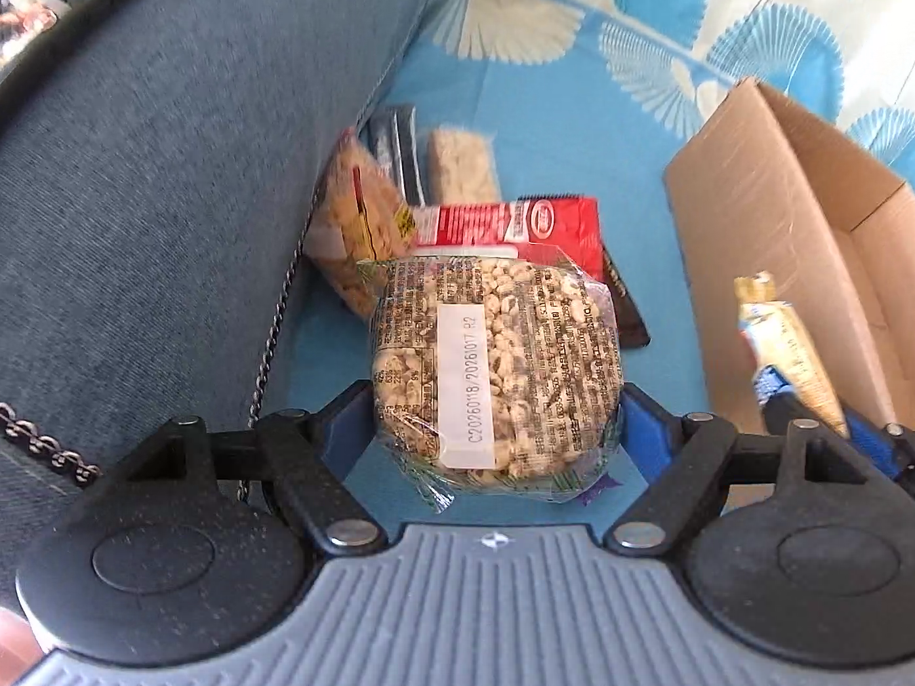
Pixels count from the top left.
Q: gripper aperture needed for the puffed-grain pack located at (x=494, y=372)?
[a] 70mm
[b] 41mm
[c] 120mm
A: [a] 70mm
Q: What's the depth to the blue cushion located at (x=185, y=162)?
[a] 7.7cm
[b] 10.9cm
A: [b] 10.9cm
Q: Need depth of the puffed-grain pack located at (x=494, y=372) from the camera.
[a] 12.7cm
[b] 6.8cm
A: [a] 12.7cm
